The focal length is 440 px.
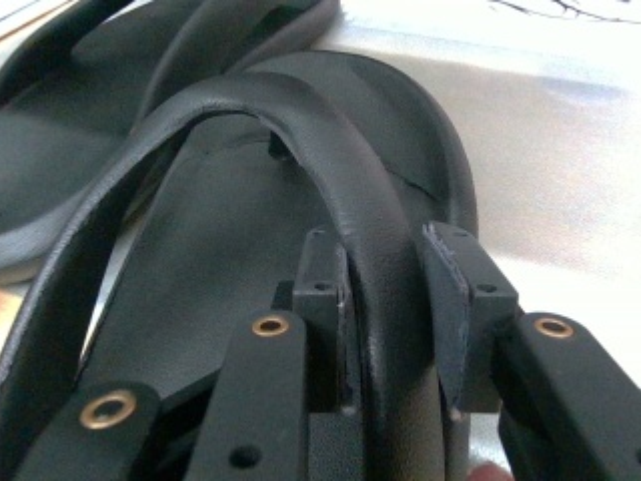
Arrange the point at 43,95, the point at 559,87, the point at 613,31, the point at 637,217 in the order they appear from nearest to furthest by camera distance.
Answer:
the point at 637,217, the point at 43,95, the point at 559,87, the point at 613,31

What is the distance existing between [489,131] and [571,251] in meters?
0.082

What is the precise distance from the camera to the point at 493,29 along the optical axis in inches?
11.43

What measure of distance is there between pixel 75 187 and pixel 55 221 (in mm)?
17

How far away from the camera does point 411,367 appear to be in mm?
84

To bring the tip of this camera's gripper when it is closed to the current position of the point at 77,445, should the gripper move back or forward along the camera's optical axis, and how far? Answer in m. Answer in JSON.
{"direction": "back", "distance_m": 0.061}

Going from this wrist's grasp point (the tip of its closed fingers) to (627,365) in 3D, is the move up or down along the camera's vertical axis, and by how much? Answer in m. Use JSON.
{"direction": "down", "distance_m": 0.036}

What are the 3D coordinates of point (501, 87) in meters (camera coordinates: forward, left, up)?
(0.248, -0.106, 0.090)

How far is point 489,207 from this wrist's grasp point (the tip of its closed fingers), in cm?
10.2

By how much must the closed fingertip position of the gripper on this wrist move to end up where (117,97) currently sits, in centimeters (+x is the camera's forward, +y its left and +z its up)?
(8.9, 10.6, 7.1)

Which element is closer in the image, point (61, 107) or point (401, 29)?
point (61, 107)

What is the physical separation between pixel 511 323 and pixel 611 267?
0.129m

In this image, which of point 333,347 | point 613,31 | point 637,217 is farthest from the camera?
point 613,31

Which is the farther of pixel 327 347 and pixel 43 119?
pixel 43 119

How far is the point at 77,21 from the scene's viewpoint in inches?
8.67

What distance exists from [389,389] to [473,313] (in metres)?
0.022

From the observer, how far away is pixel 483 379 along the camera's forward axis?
0.237 ft

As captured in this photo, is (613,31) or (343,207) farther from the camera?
(613,31)

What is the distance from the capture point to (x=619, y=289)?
0.526ft

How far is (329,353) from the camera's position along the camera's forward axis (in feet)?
0.238

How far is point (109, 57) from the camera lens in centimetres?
22.3

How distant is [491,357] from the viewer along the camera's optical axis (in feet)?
0.234

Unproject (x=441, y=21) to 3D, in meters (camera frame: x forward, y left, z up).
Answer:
(0.300, -0.085, 0.154)

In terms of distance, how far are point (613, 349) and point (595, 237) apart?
2.04 inches

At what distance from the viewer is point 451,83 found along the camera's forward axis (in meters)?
0.254

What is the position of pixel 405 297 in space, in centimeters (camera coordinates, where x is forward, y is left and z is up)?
(8.7, -1.7, -1.1)

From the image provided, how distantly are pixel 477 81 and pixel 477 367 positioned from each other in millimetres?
226
